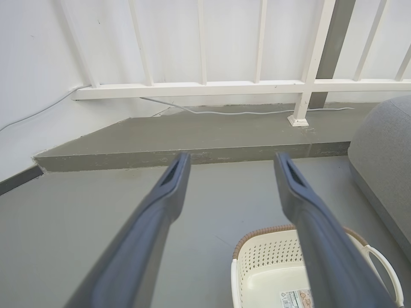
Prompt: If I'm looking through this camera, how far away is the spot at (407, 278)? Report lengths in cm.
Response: 45.7

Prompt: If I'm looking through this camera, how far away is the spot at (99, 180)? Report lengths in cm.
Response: 76.7

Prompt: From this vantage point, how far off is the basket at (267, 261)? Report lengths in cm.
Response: 49.5

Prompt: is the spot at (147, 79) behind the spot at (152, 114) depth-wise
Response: No

